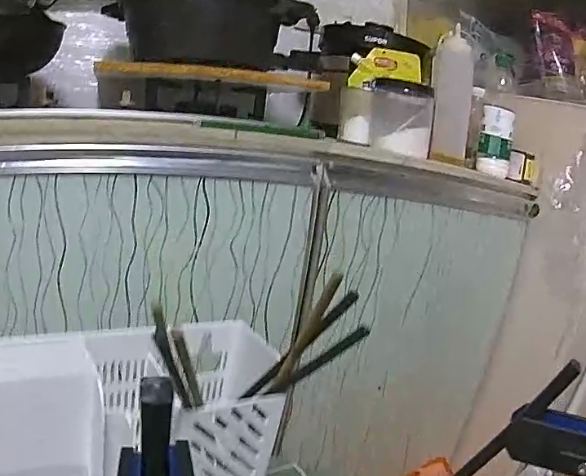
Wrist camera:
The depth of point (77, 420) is 28 centimetres.
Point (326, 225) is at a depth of 70 centimetres.
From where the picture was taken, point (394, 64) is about 98 centimetres away.
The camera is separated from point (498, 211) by 83 centimetres.
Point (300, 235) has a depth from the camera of 71 centimetres.
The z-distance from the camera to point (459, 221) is 79 centimetres.
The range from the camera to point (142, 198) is 62 centimetres.
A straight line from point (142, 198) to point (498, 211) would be 59 centimetres long.
